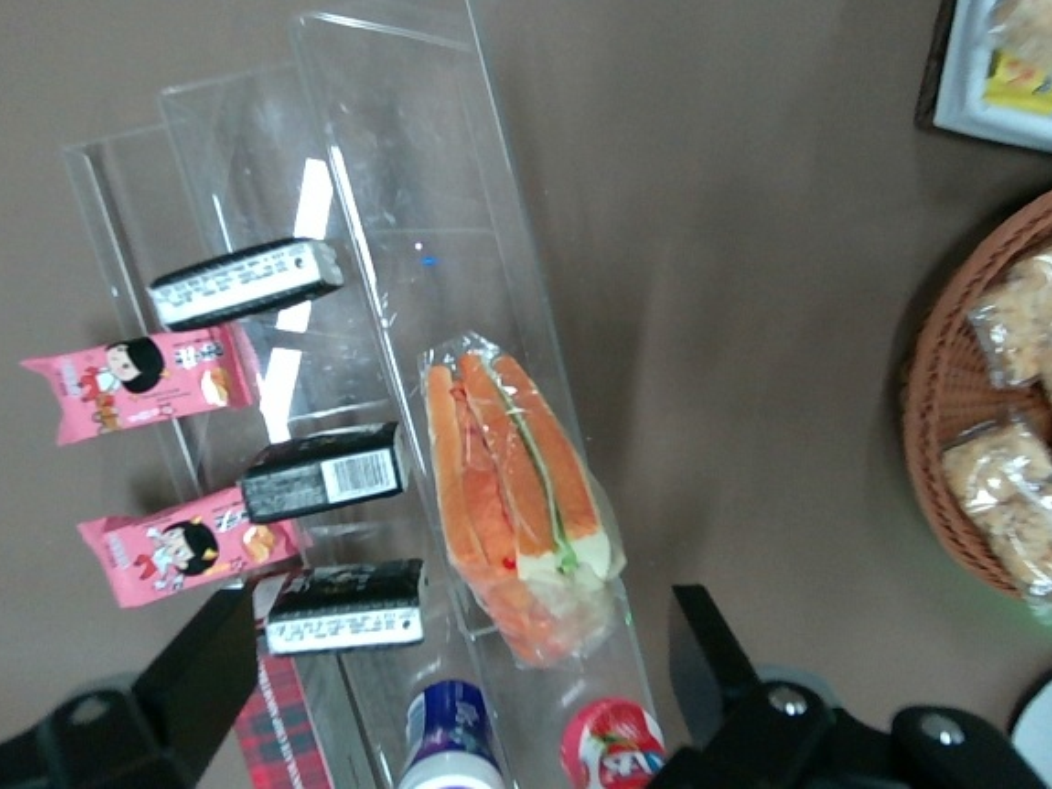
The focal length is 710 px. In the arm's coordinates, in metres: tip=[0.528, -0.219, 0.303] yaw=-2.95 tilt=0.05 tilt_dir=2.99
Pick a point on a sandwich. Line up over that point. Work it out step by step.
Sandwich: pixel (515, 507)
Going straight down, the gripper lands at: (474, 458)
Gap right in the picture ≈ 0.013 m
Gap up in the picture ≈ -0.011 m
Picture right, in the arm's axes = (cos(yaw), sin(yaw)) = (cos(-2.95), sin(-2.95)) = (-0.982, -0.190)
Picture up, in the arm's axes = (-sin(yaw), cos(yaw)) = (0.190, -0.982)
Move = gap right × picture right + gap up × picture up = 0.013 × (-0.982, -0.190) + (-0.011) × (0.190, -0.982) = (-0.015, 0.008) m
New position = tip + move = (0.528, -0.219) + (-0.015, 0.008) = (0.513, -0.211) m
Distance to move = √((-0.015)² + 0.008²) = 0.017 m
Already lined up (within 0.02 m)? 0.017 < 0.02, so yes
